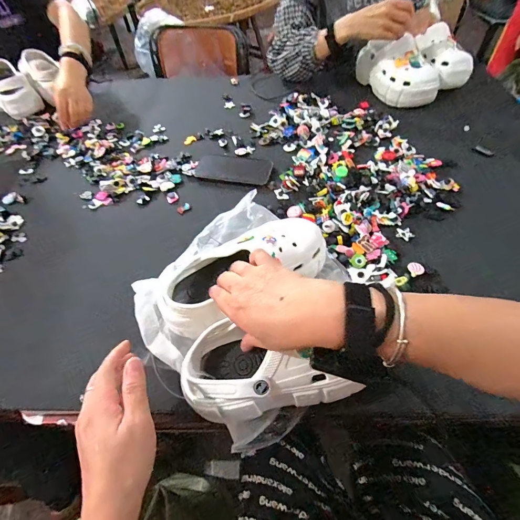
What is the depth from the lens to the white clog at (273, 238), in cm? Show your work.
Opposite edges: (161, 315), (321, 232)
Real span parallel to the image plane: about 25.0 cm
Span in the image = sqrt((321 - 161)^2 + (315 - 232)^2) = 180 px
Focal length: about 310 px
Distance from the camera = focal length * real span / span in the image = 310 * 25.0 / 180 = 43.1 cm
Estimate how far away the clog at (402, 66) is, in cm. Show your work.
Opposite edges: (355, 75), (439, 75)
Real span parallel to the image plane: about 21.9 cm
Span in the image = 439 - 355 = 84 px
Distance from the camera = focal length * real span / span in the image = 310 * 21.9 / 84 = 80.8 cm
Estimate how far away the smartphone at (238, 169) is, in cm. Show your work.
Opposite edges: (197, 164), (271, 173)
Real span parallel to the image plane: about 16.2 cm
Span in the image = sqrt((271 - 197)^2 + (173 - 164)^2) = 75 px
Distance from the camera = focal length * real span / span in the image = 310 * 16.2 / 75 = 67.0 cm
